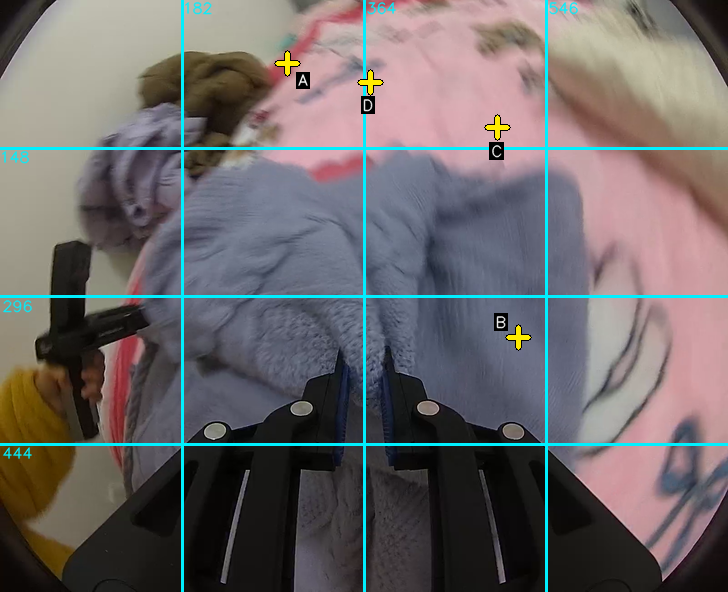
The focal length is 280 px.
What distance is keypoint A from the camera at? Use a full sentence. Seen from the camera, keypoint A lies at a depth of 64.1 cm.
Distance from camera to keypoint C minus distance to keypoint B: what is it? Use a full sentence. Keypoint C is more remote from the camera than keypoint B by 10.2 cm.
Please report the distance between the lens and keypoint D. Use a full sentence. Seen from the camera, keypoint D lies at a depth of 37.2 cm.
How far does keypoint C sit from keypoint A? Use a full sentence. The segment joining keypoint A and keypoint C has a length of 77.3 cm.
